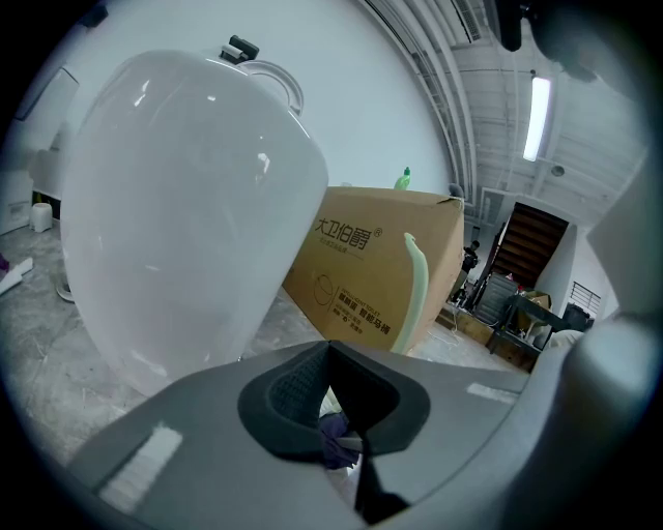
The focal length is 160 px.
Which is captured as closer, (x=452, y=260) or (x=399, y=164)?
(x=452, y=260)

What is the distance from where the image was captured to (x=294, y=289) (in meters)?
0.804

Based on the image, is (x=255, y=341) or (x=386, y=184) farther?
(x=386, y=184)

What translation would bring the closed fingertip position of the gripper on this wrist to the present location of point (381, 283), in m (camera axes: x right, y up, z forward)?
(0.156, -0.009, 0.378)

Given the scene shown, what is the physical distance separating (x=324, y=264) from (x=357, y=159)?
0.876 metres

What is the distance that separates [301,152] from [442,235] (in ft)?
1.472

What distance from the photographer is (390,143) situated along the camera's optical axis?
1.147 metres

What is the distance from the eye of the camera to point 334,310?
592mm

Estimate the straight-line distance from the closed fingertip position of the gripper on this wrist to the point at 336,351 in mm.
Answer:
16

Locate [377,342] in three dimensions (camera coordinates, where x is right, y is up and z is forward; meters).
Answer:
(0.147, -0.247, 0.453)

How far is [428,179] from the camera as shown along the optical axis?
1.810 m

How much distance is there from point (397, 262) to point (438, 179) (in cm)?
252.7

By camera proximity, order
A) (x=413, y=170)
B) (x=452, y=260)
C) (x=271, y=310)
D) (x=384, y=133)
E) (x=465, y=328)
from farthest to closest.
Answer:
(x=465, y=328), (x=413, y=170), (x=384, y=133), (x=271, y=310), (x=452, y=260)

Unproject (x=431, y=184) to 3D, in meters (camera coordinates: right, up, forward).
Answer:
(1.468, 1.159, 1.914)

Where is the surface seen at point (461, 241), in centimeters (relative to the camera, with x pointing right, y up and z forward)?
(45.1, 7.7, 44.7)

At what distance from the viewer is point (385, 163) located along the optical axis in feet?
3.960

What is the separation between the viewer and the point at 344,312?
0.558 meters

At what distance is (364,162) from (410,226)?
0.902 metres

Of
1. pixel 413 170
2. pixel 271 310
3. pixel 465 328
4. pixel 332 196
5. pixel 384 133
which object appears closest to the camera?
pixel 271 310

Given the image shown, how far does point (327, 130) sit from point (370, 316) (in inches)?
41.78

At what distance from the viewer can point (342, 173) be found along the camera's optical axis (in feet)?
3.266

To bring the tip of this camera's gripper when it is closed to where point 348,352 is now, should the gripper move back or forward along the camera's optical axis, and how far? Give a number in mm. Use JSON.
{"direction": "back", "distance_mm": 20}

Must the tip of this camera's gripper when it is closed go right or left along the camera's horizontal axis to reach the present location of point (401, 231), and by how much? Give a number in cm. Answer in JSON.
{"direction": "right", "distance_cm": 22.0}

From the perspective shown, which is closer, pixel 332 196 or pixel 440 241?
pixel 440 241

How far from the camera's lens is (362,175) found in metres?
1.108

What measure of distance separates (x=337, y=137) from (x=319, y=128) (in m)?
0.141

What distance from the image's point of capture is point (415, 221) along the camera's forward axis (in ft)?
1.468
